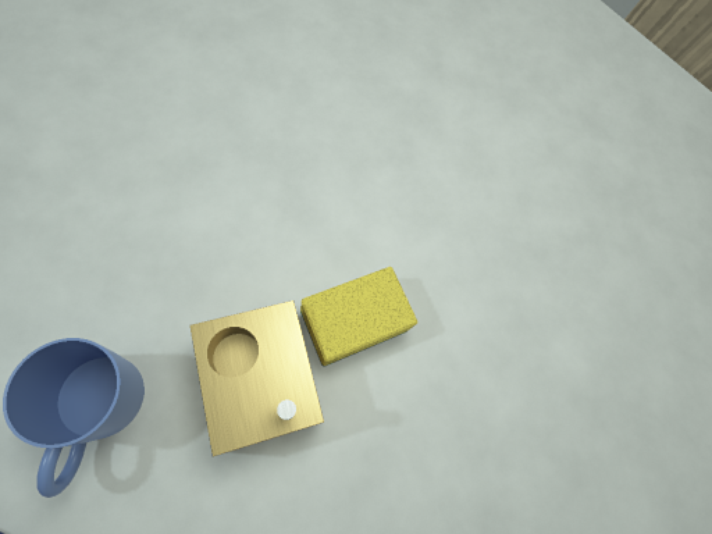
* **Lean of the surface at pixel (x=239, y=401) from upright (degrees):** 90 degrees
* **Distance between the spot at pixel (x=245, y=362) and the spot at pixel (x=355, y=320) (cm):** 10.2 cm
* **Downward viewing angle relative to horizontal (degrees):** 68 degrees
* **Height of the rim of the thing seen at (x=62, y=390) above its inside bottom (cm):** 6.5 cm
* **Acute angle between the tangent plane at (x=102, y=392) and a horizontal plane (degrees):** 0 degrees
